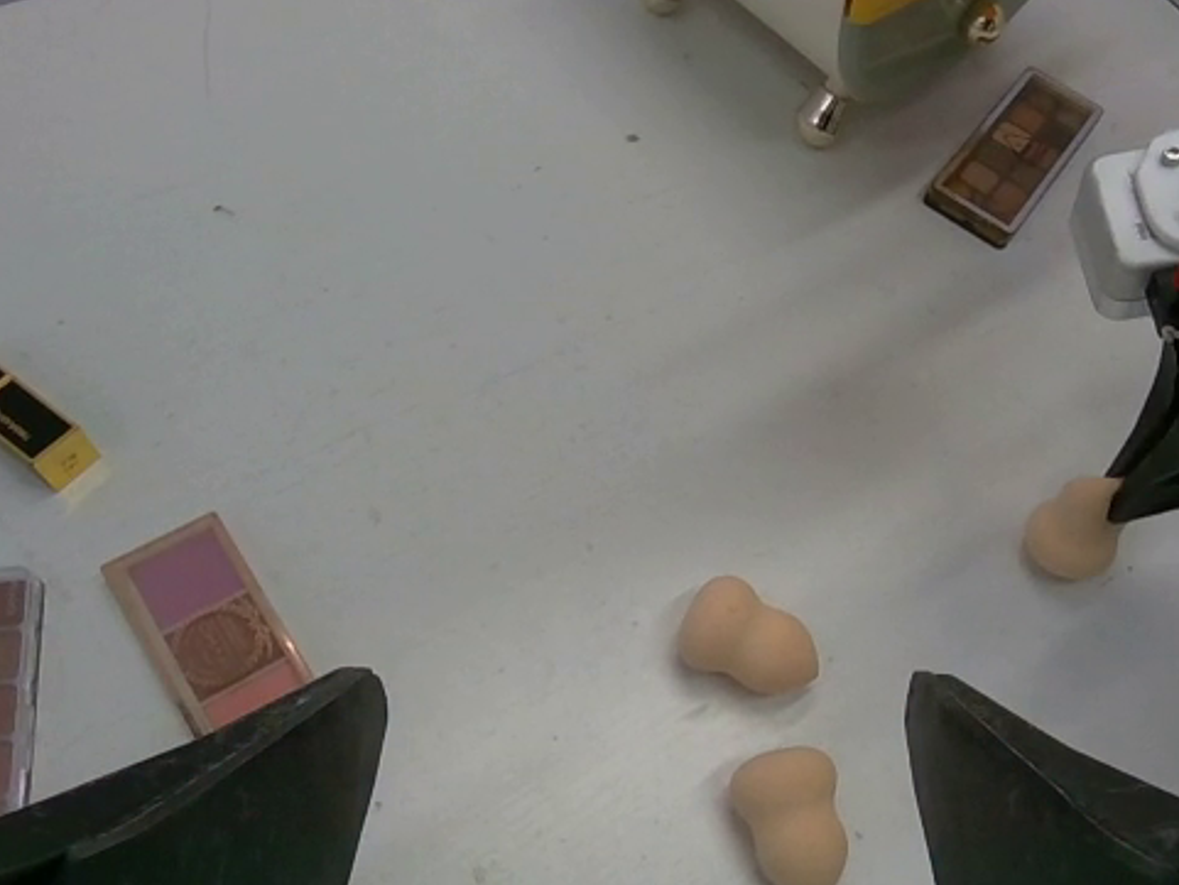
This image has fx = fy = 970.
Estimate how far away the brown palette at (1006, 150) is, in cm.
53.4
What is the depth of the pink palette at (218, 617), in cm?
34.4
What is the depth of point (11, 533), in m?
0.373
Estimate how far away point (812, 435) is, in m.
0.444
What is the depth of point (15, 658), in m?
0.350
